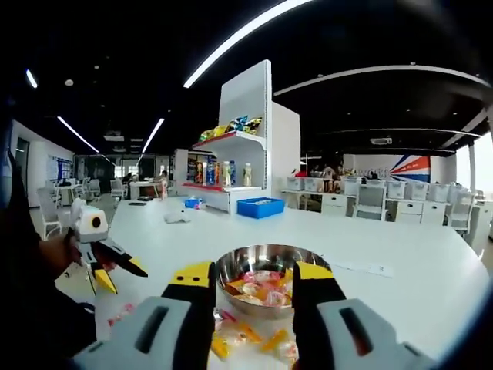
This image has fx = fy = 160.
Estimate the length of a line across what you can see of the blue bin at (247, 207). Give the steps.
Physical span ≈ 30.7 cm
Opposite edges: (237, 208), (283, 208)
Span in pixels = 283 − 237 = 46 px
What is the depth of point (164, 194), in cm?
145.9
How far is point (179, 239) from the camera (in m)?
0.560
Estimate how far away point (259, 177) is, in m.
1.254
